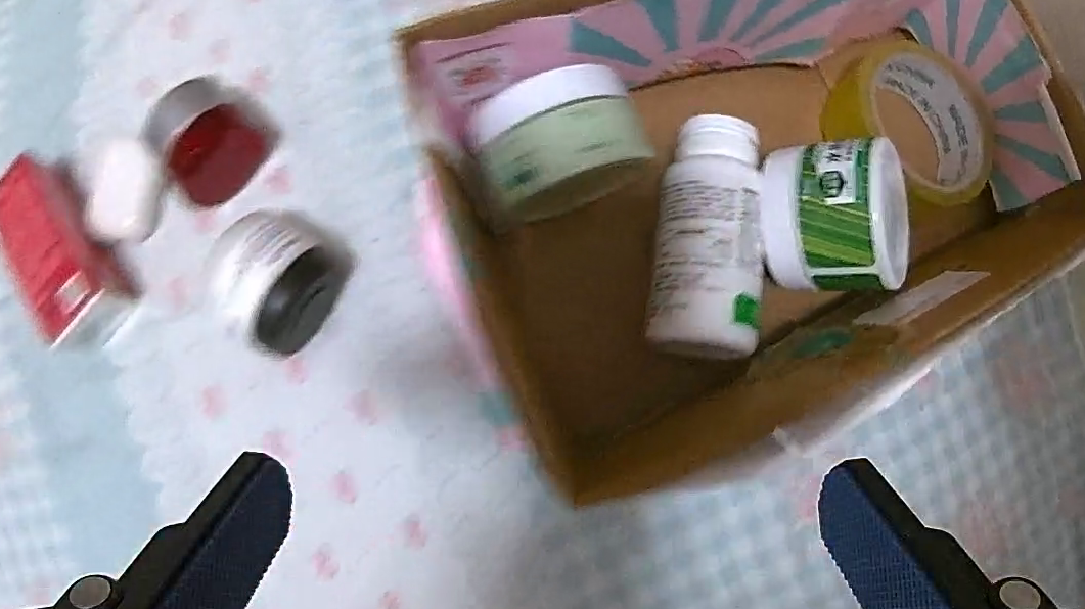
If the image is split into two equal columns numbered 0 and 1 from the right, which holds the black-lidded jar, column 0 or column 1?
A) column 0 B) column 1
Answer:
B) column 1
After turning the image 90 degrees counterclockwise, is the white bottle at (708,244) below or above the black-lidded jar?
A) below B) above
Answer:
B) above
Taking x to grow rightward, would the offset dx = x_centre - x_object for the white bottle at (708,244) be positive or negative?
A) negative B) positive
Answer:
A) negative
